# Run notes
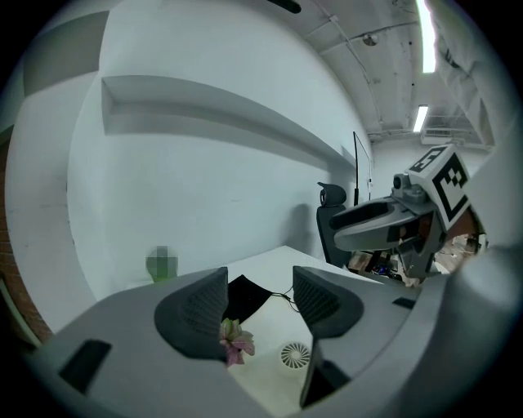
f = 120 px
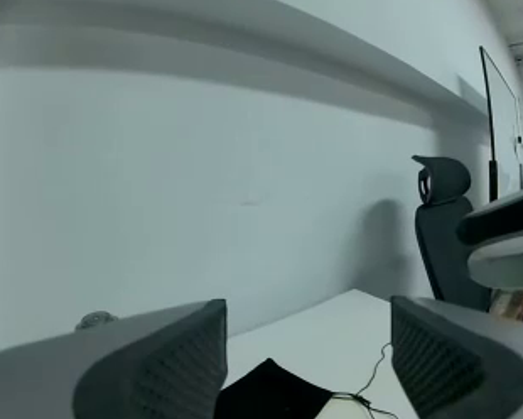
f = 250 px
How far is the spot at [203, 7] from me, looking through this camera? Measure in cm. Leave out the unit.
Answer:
44.6
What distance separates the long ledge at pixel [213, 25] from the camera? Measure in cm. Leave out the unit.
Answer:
51.3
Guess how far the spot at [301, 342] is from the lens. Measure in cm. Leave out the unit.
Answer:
50.9
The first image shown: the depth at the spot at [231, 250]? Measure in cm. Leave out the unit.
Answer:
59.5
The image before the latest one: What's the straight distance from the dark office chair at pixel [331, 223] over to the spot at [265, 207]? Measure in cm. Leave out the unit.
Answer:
52.4
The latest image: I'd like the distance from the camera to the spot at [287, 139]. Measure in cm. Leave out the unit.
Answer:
64.9
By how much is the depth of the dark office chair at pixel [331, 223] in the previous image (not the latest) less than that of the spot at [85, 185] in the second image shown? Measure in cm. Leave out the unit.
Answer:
25.8
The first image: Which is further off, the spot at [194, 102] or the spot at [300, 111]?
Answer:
spot at [300, 111]
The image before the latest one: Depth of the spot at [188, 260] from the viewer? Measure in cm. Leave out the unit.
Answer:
47.1
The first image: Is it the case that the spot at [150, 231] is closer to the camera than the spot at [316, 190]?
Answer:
Yes.
